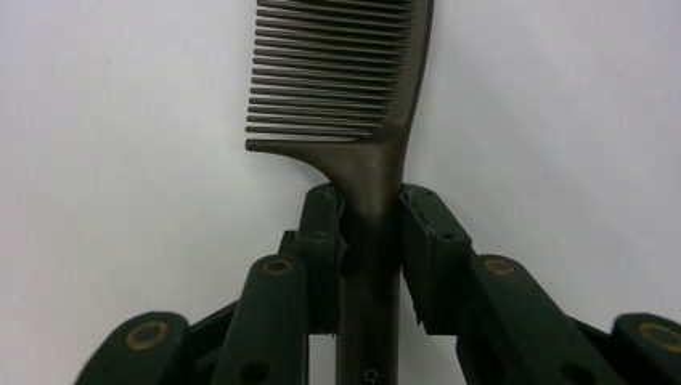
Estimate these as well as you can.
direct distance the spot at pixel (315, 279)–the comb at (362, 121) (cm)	4
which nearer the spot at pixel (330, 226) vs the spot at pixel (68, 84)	spot at pixel (330, 226)
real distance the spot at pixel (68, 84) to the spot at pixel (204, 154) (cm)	5
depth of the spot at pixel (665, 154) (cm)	11
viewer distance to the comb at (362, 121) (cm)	9
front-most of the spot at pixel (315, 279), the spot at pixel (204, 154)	spot at pixel (315, 279)
